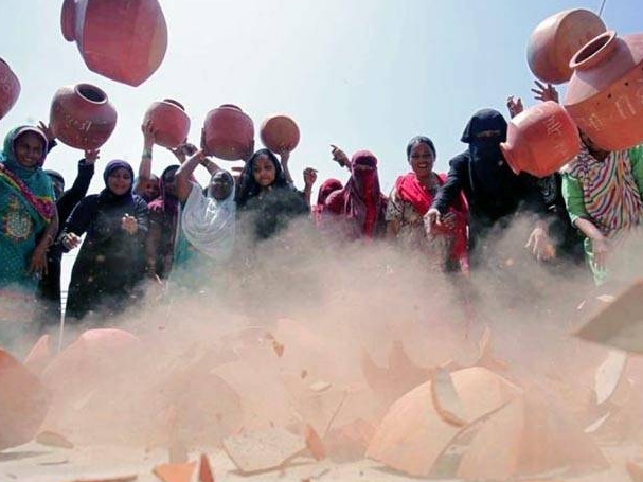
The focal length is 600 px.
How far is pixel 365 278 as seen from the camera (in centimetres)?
409

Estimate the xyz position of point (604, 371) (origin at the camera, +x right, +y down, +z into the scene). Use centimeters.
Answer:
(117, 54, 249)

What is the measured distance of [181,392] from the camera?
249 centimetres

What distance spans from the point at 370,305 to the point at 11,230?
2409mm

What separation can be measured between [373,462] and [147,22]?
8.77ft

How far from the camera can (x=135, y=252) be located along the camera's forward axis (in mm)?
4603

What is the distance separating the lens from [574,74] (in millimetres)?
3120

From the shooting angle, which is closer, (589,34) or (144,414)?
(144,414)

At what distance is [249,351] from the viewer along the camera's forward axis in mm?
2709

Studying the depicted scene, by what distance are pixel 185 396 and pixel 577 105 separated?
234 cm

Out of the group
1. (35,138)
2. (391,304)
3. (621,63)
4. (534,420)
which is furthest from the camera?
(35,138)

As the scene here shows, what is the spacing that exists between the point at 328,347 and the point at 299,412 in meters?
0.53

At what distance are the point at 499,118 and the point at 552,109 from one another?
37.7 inches

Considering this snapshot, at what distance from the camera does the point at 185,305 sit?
419 centimetres

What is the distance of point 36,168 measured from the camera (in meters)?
4.24

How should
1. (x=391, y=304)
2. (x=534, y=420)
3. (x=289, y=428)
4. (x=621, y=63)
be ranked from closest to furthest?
(x=534, y=420) < (x=289, y=428) < (x=621, y=63) < (x=391, y=304)

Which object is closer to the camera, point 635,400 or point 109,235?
point 635,400

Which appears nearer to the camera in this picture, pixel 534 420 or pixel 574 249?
pixel 534 420

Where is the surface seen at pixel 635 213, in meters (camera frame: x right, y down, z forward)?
(1.75, -0.15, 3.35)

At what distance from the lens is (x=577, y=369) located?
315 centimetres

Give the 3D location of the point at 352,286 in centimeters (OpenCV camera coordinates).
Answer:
(20, 30, 398)

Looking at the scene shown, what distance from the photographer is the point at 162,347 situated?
117 inches

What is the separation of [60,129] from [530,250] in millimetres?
3285
